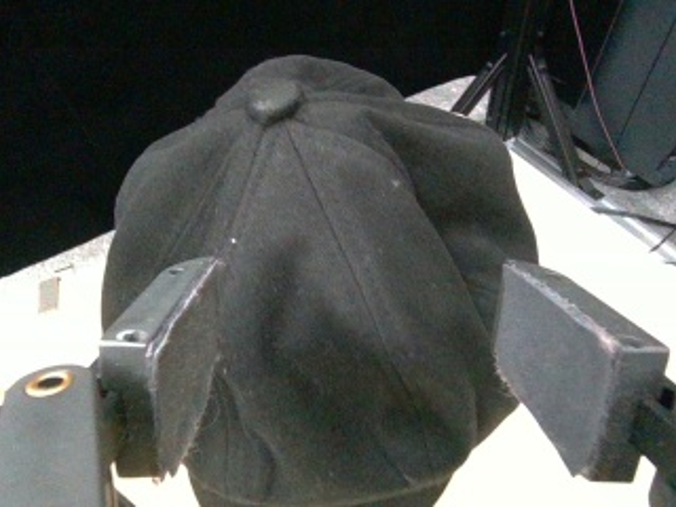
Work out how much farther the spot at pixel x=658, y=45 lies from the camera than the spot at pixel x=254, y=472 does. 39.0 inches
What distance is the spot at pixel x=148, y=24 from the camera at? 34.7 inches
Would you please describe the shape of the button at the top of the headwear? It is round and slightly domed.
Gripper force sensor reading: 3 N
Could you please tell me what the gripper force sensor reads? 3 N
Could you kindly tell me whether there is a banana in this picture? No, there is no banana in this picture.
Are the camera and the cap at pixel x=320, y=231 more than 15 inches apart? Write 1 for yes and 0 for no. 0
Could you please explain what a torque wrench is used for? A torque wrench is used to tighten bolts or nuts to a specific torque.
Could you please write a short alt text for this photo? A dark, paneled fabric cap sits on a pale surface between two black gripper jaws.
